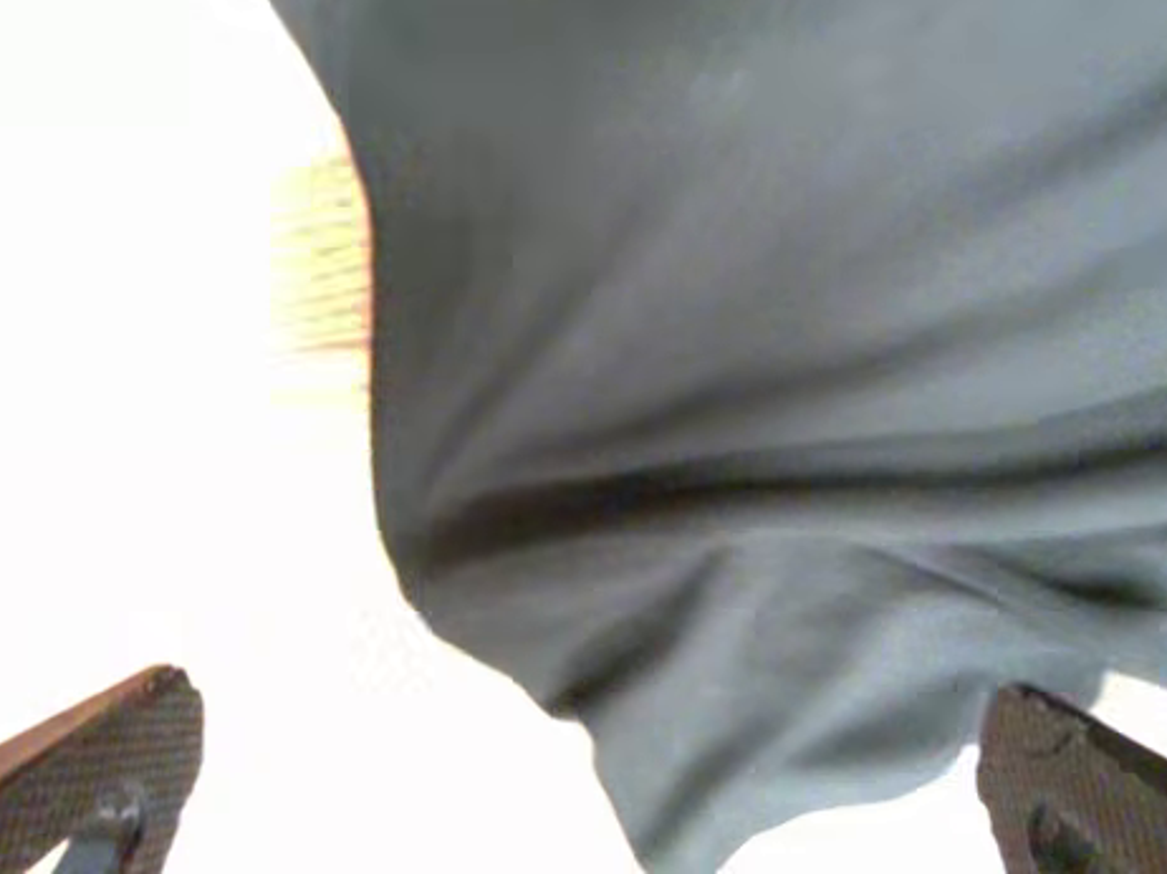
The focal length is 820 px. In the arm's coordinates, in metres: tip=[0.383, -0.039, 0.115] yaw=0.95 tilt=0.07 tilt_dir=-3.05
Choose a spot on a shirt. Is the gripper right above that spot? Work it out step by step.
Shirt: pixel (872, 344)
Spot straight below the gripper: (616, 370)
Error right in the picture ~ 0.062 m
Error up in the picture ~ 0.009 m
Picture right, in the arm's axes = (cos(yaw), sin(yaw)) = (cos(0.95), sin(0.95)) = (0.582, 0.813)
Picture up, in the arm's axes = (-sin(yaw), cos(yaw)) = (-0.813, 0.582)
Move = error right * picture right + error up * picture up = 0.062 * (0.582, 0.813) + 0.009 * (-0.813, 0.582) = (0.029, 0.056) m
New position = tip + move = (0.383, -0.039) + (0.029, 0.056) = (0.412, 0.017) m
Length of the move = sqrt(0.029**2 + 0.056**2) = 0.063 m
Lined up (within 0.02 m)? 0.063 >= 0.02, so no
